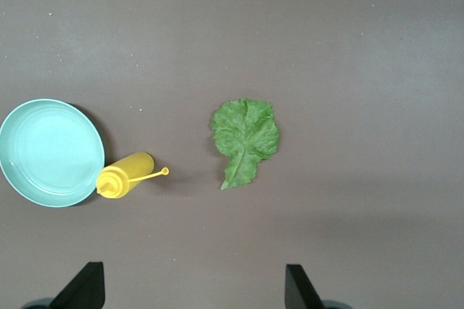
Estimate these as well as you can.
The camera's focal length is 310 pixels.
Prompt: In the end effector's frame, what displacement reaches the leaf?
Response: right by 5.8 centimeters; up by 7.3 centimeters; forward by 38.4 centimeters

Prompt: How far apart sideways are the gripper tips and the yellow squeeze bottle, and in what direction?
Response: left by 12.1 centimeters

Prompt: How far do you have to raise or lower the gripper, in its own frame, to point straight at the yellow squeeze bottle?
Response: up by 0.4 centimeters

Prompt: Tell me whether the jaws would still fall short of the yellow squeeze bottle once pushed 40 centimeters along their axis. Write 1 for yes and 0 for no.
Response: 0

